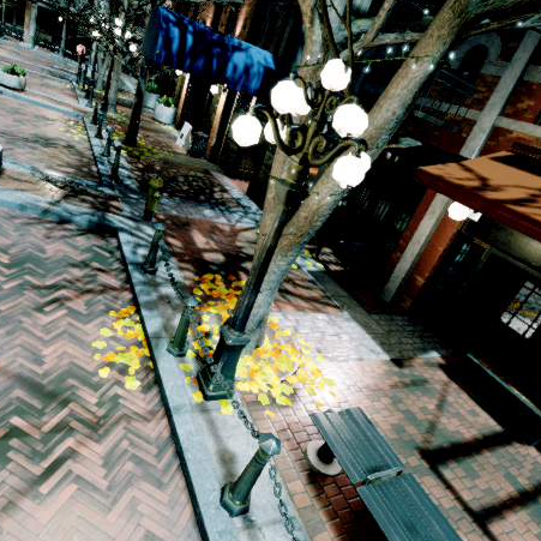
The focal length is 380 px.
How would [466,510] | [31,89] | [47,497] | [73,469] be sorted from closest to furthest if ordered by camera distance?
[47,497] → [73,469] → [466,510] → [31,89]

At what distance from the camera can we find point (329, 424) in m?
4.01

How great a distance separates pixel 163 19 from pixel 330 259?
24.1ft

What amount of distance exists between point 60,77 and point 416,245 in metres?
23.3

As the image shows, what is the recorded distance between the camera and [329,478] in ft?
13.7

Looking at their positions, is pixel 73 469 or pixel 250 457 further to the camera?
pixel 250 457

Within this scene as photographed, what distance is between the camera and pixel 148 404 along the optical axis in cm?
425

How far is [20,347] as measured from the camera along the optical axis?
4276 millimetres

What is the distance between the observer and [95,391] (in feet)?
13.6

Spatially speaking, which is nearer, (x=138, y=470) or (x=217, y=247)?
(x=138, y=470)

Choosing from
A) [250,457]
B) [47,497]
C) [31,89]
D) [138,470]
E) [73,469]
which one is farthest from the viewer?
[31,89]

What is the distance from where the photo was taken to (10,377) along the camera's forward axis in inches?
154

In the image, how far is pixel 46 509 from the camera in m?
3.03

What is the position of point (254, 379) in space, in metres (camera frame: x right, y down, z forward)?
(-0.22, 1.42, 5.02)

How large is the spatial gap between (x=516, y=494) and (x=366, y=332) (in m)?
3.07

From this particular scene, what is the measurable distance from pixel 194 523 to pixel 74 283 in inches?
149

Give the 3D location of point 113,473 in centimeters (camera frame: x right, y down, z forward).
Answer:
(-144, 185, 347)

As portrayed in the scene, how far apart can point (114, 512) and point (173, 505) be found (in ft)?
1.65

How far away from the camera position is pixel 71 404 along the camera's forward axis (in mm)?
3893

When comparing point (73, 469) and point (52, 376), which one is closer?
point (73, 469)

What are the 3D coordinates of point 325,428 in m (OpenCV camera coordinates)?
(0.54, 1.59, 3.93)

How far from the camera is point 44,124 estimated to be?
1237 centimetres

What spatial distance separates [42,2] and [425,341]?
39224mm
